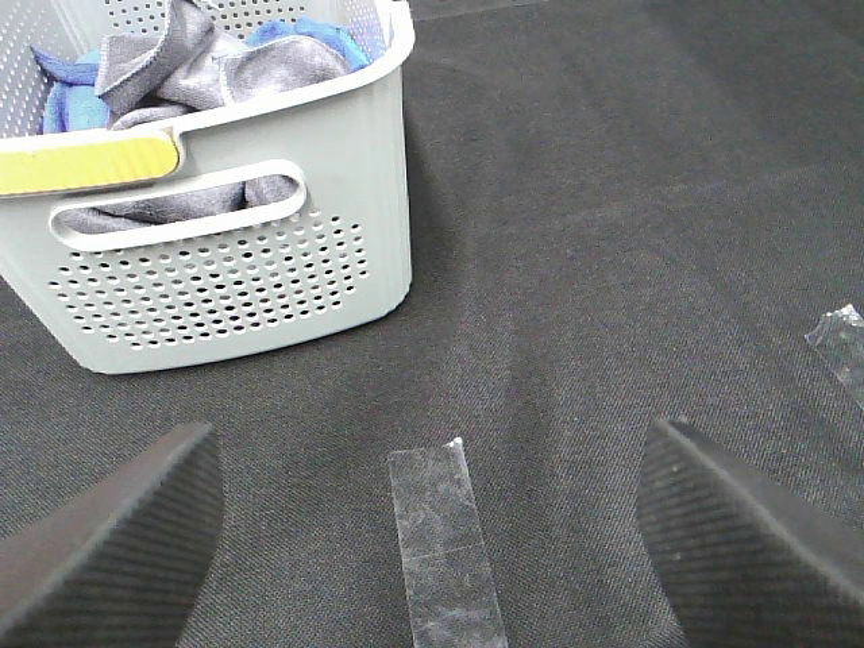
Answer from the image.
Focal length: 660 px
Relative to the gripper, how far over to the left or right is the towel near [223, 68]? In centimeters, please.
13.2cm left or so.

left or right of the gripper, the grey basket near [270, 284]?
Easy: left.

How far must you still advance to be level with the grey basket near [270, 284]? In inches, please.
The grey basket near [270, 284]: 10.4in.

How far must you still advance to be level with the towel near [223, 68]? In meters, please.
It's 0.372m.

